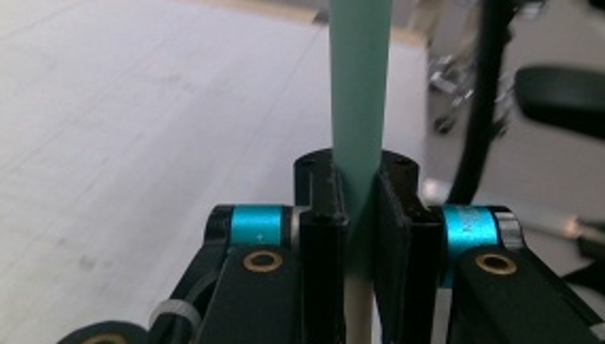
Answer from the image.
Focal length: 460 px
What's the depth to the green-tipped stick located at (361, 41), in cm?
approx. 8.2 cm

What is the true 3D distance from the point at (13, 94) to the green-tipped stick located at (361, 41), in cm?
approx. 33.8 cm

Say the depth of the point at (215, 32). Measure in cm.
approx. 47.0 cm

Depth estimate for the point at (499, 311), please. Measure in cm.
approx. 6.1 cm

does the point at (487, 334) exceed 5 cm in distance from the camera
yes

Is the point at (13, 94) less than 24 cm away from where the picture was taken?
no

